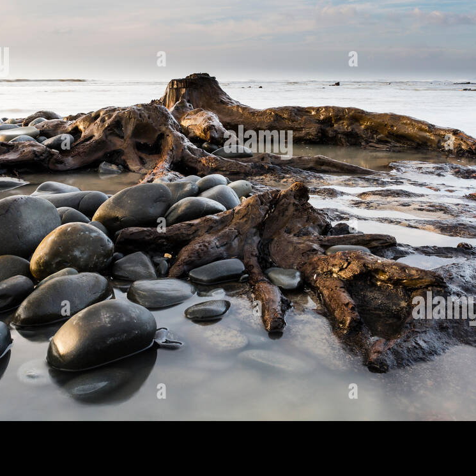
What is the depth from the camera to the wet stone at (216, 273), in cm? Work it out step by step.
Edge pixels: (188, 277), (244, 267)
True size across the view ≈ 40.0 cm
Size in the image = √((244 − 188)² + (277 − 267)²) = 57 px
Focal length ≈ 450 px
Depth = focal length × true size / size in the image = 450 × 40.0 / 57 = 315.8 cm
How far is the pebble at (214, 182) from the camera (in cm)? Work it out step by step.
Edge pixels: (197, 186), (227, 178)
True size across the view ≈ 34.3 cm
Size in the image = √((227 − 197)² + (186 − 178)²) = 31 px
Depth = focal length × true size / size in the image = 450 × 34.3 / 31 = 497.9 cm
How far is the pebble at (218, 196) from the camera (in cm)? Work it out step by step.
Edge pixels: (199, 195), (240, 202)
True size across the view ≈ 40.5 cm
Size in the image = √((240 − 199)² + (202 − 195)²) = 42 px
Depth = focal length × true size / size in the image = 450 × 40.5 / 42 = 433.9 cm
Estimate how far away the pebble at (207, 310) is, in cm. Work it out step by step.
Edge pixels: (185, 316), (230, 305)
True size across the view ≈ 27.3 cm
Size in the image = √((230 − 185)² + (316 − 305)²) = 46 px
Depth = focal length × true size / size in the image = 450 × 27.3 / 46 = 267.1 cm
